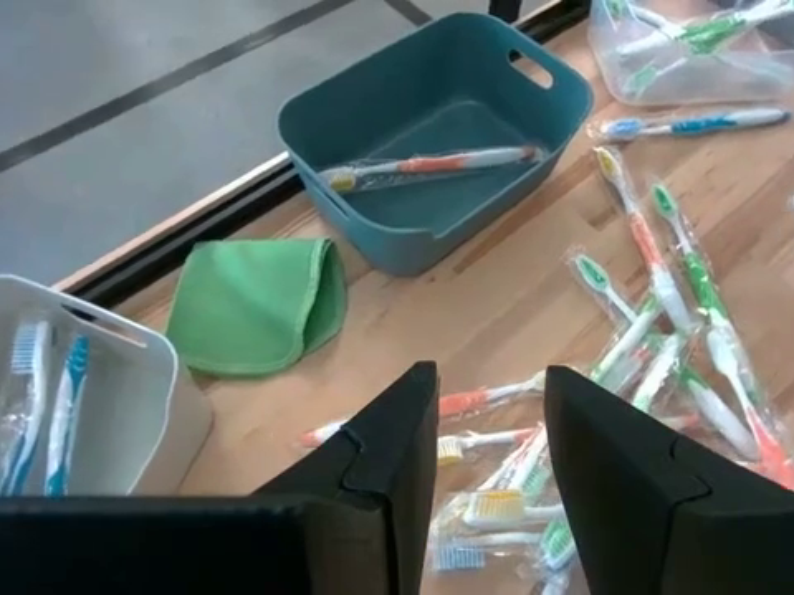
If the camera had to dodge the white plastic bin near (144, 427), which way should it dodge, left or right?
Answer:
right
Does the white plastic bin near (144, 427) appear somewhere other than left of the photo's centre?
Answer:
no
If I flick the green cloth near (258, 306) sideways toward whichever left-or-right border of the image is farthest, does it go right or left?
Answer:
right
